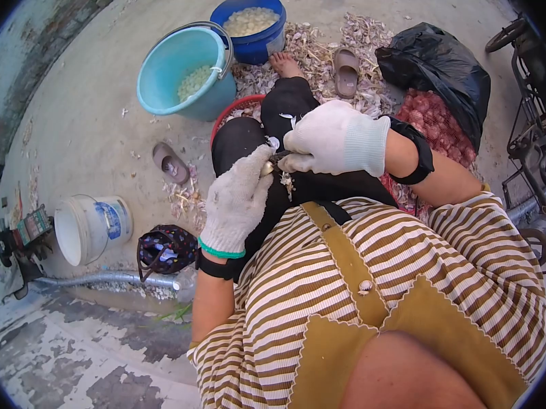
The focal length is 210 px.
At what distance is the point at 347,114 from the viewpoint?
198 millimetres

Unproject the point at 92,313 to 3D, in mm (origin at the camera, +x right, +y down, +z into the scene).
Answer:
(-1146, 691, 819)

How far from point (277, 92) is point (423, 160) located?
0.312 m

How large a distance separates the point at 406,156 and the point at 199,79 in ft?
2.697

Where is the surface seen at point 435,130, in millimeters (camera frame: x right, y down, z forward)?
(544, -247, 513)

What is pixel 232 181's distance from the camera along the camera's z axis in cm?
25.1

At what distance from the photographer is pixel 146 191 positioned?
863 millimetres

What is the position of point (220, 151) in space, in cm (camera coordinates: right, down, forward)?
(-10.6, -10.9, 41.1)

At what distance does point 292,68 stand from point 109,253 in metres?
1.318

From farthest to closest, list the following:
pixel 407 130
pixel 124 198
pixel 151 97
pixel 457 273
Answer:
pixel 124 198, pixel 151 97, pixel 407 130, pixel 457 273

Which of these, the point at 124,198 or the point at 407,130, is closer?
the point at 407,130

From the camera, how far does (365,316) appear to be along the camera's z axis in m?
0.148

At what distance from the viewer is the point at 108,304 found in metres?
0.924

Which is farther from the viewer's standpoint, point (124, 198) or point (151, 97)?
point (124, 198)

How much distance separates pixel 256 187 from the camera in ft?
0.877

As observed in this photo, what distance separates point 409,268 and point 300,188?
0.277 metres

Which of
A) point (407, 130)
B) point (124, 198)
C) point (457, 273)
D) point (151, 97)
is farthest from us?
point (124, 198)

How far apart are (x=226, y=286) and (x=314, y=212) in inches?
7.03

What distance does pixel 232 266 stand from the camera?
0.948 feet

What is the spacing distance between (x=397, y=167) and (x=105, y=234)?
992mm

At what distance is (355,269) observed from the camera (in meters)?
0.181

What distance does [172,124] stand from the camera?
0.809 meters
